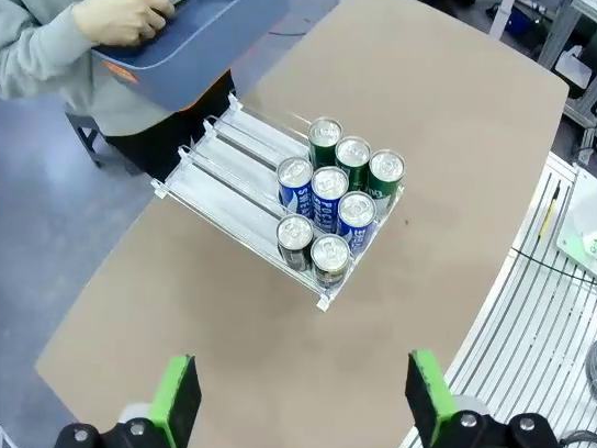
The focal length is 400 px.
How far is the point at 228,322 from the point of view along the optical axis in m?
0.619

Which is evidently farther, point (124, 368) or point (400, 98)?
point (400, 98)

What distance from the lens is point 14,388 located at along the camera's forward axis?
1392mm

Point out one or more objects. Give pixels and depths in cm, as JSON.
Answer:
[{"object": "cans", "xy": [335, 196], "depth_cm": 53.2}]

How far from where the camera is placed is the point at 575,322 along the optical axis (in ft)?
2.305

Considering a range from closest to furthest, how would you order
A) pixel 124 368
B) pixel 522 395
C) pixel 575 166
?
pixel 124 368
pixel 522 395
pixel 575 166

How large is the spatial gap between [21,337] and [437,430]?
199.4 centimetres

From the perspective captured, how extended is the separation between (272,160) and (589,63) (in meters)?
2.014

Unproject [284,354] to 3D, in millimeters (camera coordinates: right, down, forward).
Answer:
(-22, 203, 596)

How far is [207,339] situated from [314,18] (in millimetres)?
2090

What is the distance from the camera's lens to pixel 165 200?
0.706m

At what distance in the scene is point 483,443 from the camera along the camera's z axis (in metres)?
0.085

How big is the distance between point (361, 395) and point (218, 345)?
0.787 ft

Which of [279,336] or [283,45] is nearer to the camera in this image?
[279,336]

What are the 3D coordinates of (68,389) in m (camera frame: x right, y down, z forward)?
(-0.417, 0.294, 0.585)

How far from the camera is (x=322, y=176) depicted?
54.5 cm

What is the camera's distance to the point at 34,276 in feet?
5.254

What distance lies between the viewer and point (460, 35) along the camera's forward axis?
0.829m
